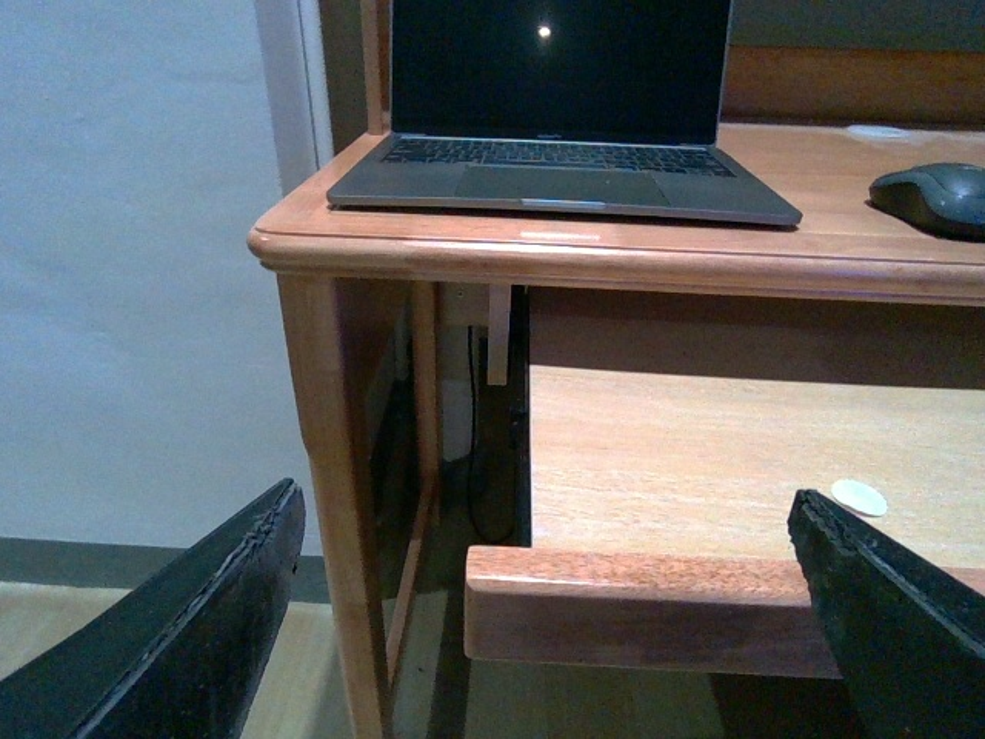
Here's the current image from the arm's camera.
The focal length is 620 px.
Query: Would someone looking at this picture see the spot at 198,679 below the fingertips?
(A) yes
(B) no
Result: A
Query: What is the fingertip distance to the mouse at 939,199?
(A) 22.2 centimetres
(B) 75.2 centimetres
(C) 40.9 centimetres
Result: C
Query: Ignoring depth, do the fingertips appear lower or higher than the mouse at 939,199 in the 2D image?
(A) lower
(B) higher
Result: A
